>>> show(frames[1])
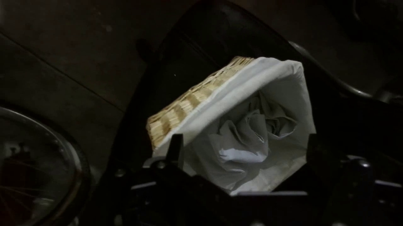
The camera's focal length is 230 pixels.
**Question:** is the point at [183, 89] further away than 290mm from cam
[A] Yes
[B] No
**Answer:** A

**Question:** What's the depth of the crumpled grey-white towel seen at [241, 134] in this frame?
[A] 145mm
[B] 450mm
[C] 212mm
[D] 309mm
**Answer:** B

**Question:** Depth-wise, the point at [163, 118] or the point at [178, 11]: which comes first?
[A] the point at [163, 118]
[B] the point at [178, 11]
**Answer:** A

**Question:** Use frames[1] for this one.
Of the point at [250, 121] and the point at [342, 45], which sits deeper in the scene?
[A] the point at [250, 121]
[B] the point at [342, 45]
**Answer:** B

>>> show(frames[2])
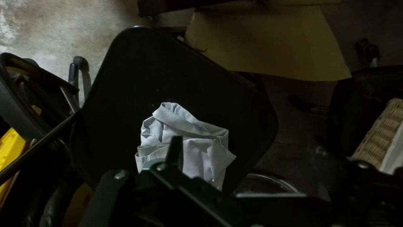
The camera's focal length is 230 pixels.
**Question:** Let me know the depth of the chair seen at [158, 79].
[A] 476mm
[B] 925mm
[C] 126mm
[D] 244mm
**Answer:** A

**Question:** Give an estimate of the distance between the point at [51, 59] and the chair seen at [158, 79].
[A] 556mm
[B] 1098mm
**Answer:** B

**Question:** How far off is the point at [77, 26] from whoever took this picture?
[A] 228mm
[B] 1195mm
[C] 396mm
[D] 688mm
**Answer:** B

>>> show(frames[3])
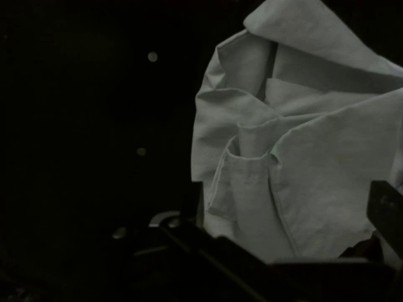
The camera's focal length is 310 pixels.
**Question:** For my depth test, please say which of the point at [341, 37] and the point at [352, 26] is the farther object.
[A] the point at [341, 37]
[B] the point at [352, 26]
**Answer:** B

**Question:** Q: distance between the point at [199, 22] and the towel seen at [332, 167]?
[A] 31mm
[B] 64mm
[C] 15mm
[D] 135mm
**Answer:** D

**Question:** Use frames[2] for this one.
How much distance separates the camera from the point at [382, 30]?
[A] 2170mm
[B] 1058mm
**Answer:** B

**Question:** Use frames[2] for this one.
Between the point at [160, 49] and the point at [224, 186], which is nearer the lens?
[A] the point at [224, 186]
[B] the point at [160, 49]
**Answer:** B

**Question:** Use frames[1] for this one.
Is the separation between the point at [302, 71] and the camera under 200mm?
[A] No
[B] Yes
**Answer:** A

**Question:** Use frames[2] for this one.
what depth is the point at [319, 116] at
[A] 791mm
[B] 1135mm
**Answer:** B

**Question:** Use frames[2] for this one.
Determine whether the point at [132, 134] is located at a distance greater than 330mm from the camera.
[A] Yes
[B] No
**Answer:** A

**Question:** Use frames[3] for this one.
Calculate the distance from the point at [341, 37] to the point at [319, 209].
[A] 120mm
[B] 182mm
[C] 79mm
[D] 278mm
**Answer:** A

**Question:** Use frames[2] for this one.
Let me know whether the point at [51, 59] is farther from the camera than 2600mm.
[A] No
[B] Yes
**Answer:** A

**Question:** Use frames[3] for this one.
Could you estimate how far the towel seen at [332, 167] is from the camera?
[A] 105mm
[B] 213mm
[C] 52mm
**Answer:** B

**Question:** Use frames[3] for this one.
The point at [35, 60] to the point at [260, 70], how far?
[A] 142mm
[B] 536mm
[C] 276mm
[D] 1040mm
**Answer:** A

